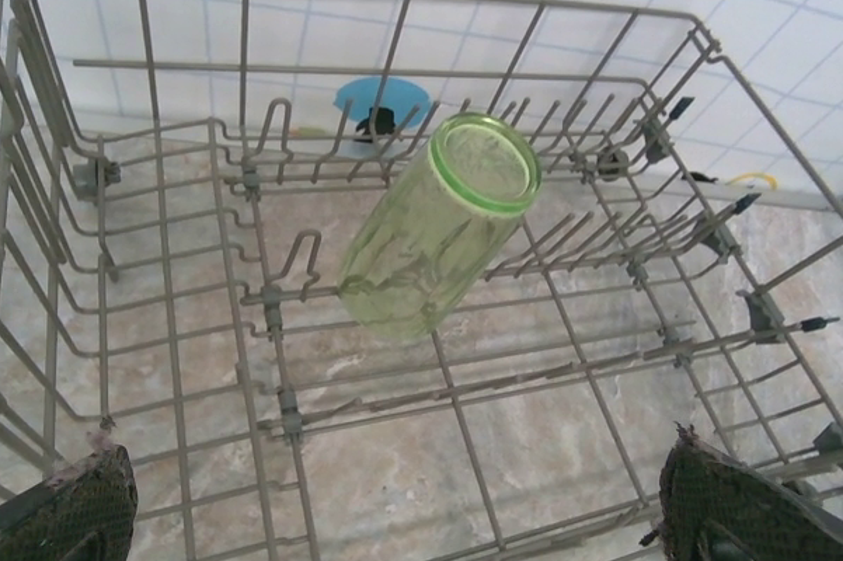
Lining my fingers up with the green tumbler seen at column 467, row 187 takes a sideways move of 3 centimetres to the right.
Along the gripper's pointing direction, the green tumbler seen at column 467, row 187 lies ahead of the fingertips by 18 centimetres.
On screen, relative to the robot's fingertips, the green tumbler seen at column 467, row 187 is higher.
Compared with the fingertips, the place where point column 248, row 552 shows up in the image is lower.
